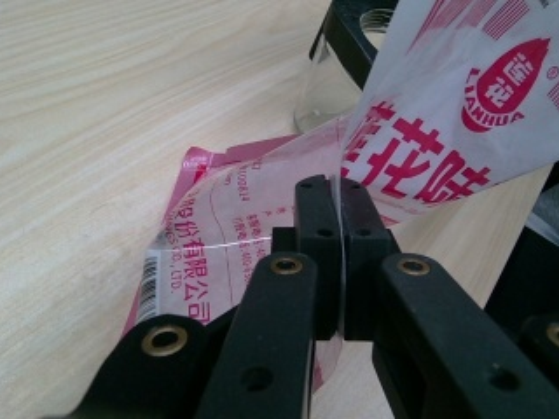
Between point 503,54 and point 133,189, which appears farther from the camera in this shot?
point 133,189

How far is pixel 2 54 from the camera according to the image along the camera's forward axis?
0.227 meters

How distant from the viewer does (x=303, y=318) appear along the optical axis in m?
0.061

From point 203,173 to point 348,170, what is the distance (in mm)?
109

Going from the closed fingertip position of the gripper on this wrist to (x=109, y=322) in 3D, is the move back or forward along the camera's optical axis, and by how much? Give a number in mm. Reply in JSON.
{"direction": "forward", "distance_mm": 51}

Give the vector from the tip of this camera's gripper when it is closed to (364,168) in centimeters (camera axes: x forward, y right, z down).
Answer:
(1.2, 1.1, -1.5)

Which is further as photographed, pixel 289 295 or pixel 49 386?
pixel 49 386

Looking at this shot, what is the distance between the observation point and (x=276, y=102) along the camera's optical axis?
0.264m

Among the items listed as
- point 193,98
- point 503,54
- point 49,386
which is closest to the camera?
point 503,54

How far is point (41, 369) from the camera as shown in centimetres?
14.8

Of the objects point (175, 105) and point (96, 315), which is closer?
point (96, 315)

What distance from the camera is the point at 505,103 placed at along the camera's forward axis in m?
0.121

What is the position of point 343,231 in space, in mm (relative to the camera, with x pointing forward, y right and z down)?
(88, 15, 5)

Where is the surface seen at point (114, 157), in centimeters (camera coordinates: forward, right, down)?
(20.7, -8.8, -2.8)

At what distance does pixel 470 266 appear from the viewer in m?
0.225

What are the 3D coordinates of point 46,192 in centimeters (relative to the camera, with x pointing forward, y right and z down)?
(18.7, -11.1, -0.8)

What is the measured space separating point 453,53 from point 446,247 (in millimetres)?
155

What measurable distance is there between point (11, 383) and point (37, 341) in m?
0.016

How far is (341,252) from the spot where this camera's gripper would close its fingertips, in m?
0.028

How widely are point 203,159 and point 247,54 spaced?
0.111m

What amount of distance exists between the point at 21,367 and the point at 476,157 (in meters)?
0.186

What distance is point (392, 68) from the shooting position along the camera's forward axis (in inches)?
3.98

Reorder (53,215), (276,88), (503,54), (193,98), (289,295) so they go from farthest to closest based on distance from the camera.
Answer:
(276,88), (193,98), (53,215), (503,54), (289,295)

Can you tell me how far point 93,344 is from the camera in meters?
0.156

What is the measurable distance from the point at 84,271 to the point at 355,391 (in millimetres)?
132

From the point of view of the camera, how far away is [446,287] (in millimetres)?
66

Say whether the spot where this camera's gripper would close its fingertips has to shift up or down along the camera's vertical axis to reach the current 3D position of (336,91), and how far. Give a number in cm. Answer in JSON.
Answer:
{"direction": "up", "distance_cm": 6.9}
